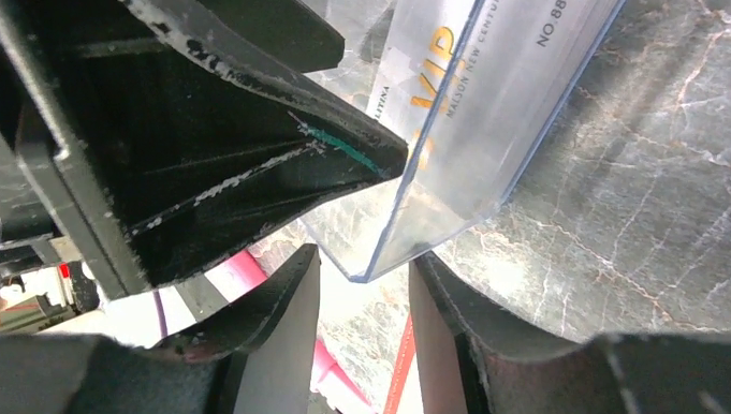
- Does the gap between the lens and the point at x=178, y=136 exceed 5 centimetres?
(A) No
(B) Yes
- B
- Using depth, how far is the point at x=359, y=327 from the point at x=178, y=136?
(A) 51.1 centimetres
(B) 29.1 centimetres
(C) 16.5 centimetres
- C
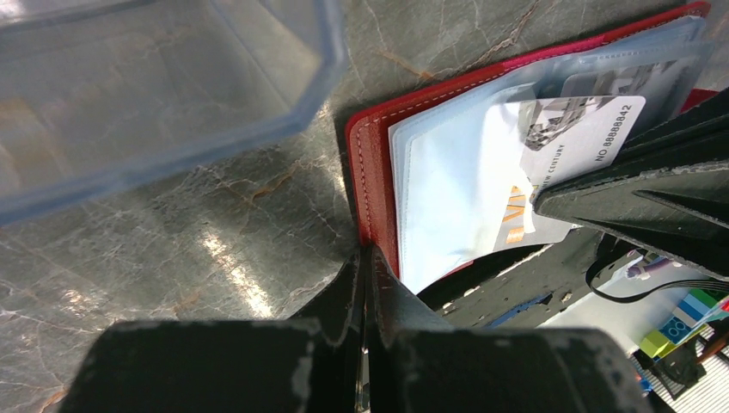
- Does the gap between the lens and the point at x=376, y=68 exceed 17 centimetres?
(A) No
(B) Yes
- A
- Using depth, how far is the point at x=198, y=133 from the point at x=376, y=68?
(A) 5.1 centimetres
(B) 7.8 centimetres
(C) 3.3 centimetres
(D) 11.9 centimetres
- A
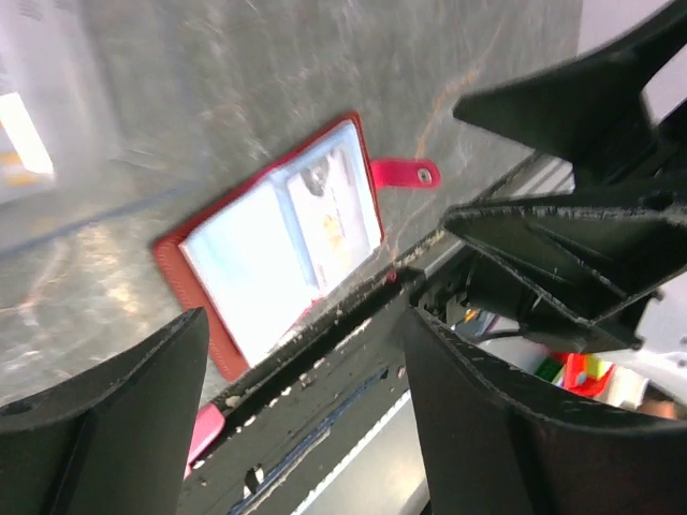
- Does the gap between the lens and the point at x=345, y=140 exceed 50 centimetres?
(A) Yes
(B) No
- B
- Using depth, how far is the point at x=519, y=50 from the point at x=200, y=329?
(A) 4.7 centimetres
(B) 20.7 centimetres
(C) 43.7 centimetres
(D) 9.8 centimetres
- C
